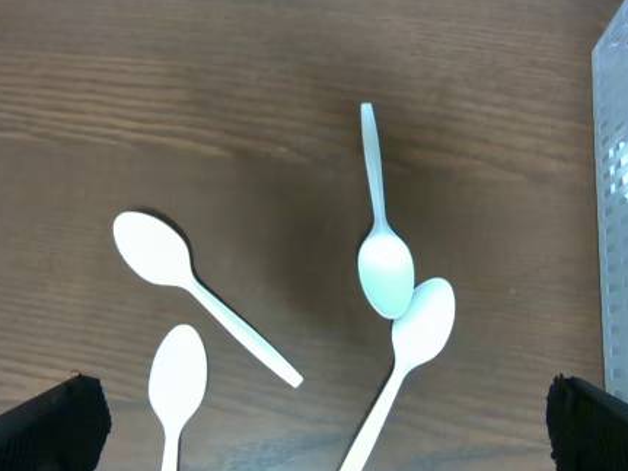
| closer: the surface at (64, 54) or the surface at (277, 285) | surface at (277, 285) |
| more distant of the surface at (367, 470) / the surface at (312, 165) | surface at (312, 165) |
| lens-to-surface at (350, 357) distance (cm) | 31.2 |
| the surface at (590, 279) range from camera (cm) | 32.2 |
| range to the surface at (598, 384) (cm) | 30.2 |
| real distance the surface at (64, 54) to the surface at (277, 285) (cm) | 26.5 |
